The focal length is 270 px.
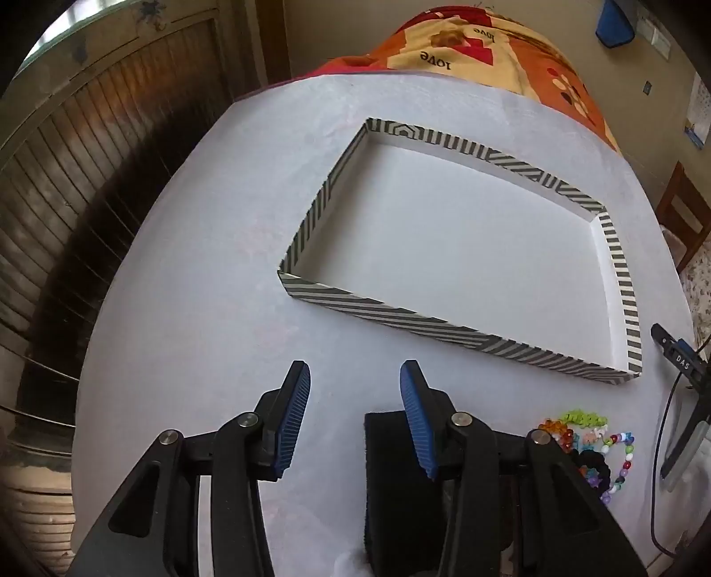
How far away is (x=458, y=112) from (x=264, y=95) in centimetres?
29.1

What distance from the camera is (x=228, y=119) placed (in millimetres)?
323

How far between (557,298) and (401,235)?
162 mm

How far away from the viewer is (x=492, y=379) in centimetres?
17.7

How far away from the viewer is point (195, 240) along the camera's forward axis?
231mm

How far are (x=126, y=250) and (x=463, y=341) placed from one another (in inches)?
18.35

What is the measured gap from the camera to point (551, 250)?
232 millimetres

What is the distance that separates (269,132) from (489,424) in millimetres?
401

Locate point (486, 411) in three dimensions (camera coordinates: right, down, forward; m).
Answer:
(0.093, 0.081, 0.167)

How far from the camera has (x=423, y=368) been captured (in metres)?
0.182

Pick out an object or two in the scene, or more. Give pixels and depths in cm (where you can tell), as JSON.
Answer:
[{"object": "black foam block", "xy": [387, 480], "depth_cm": 12.3}, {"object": "wooden door", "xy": [89, 178]}, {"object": "cable", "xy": [658, 444]}]

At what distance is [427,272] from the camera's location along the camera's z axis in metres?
0.215

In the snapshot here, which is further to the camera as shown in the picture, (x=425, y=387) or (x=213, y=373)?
(x=213, y=373)

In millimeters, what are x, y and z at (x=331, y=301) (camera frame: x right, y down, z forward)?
(-17, 3, 186)

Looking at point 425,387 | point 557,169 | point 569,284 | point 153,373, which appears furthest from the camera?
point 557,169

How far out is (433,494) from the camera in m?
0.116

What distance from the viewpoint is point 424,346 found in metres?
0.189

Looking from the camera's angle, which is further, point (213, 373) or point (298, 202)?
point (298, 202)
